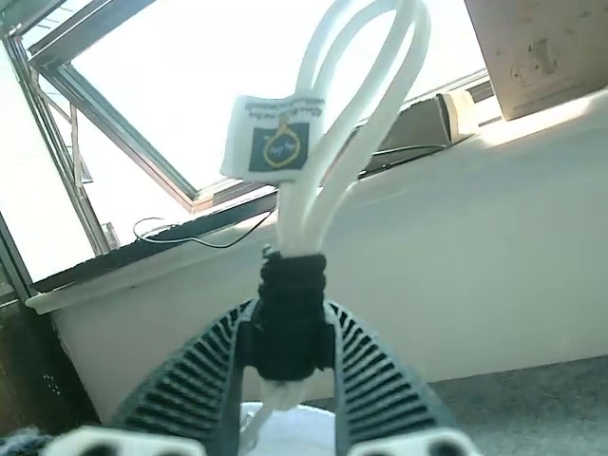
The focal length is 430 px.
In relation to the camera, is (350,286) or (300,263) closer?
(300,263)

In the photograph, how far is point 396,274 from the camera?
50.9 cm

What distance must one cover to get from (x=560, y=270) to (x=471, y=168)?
0.465 ft

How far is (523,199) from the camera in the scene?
442 millimetres

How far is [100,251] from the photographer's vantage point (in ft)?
2.970

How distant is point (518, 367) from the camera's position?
48.5 centimetres

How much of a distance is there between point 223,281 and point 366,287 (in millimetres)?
202

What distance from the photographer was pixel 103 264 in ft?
1.910

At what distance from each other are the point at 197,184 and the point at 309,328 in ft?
3.223

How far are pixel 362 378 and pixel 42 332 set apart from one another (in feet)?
2.662

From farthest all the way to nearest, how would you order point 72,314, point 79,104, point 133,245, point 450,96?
point 79,104
point 72,314
point 133,245
point 450,96

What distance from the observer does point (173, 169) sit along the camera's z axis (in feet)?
3.370

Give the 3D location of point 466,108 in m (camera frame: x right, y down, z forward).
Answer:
(0.166, -0.131, 0.471)

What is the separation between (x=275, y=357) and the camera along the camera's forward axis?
0.384ft

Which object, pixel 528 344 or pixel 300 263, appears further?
pixel 528 344

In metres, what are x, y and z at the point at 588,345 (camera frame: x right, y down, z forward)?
(0.289, 0.124, 0.454)

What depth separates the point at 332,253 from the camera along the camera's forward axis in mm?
529

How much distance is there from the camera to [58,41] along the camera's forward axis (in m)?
0.843

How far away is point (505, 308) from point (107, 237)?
802 millimetres

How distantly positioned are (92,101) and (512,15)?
2.732 ft

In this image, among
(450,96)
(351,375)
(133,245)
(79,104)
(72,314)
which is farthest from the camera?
(79,104)

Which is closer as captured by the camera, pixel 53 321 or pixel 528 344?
pixel 528 344

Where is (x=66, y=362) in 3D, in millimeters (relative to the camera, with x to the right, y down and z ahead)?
(-433, 233, 745)
